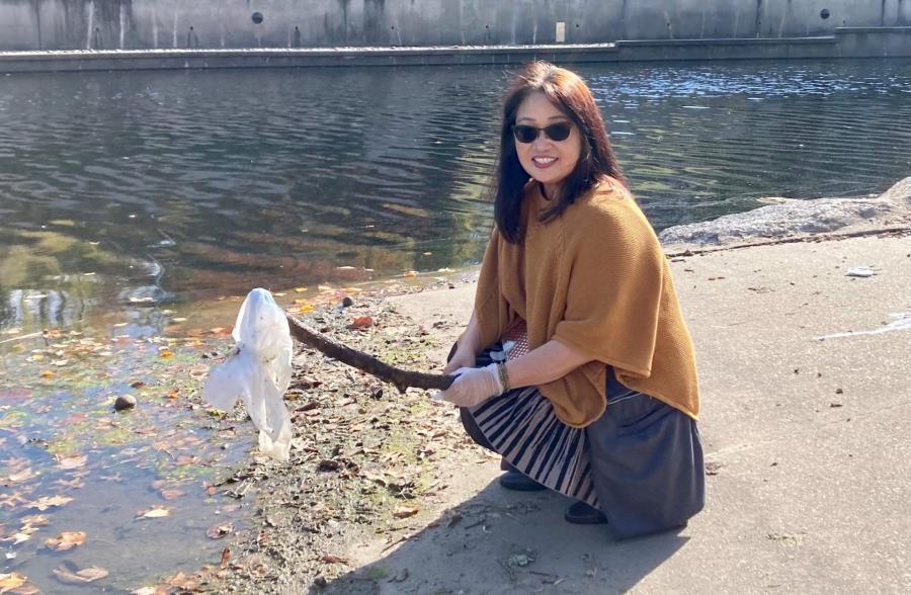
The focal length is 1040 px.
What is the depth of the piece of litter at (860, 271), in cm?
659.0
